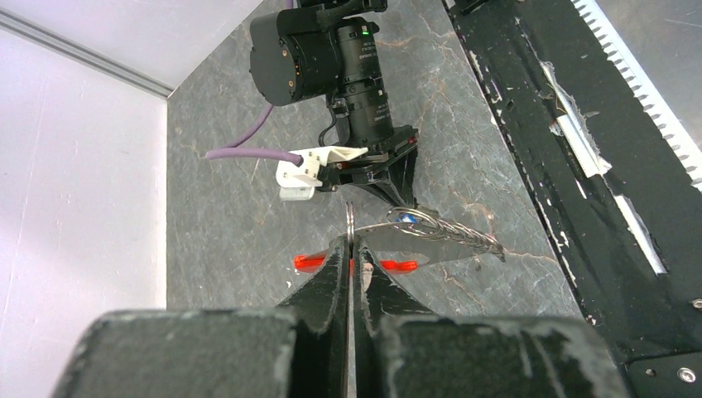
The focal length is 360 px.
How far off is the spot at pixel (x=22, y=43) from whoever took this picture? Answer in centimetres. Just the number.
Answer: 73.4
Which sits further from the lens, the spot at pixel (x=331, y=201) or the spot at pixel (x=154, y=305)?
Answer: spot at pixel (x=154, y=305)
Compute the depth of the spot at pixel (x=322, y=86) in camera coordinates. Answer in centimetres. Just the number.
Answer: 30.1
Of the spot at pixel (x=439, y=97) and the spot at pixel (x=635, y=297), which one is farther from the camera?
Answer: spot at pixel (x=439, y=97)
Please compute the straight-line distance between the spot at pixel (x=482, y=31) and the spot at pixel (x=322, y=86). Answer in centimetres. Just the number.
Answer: 24.9
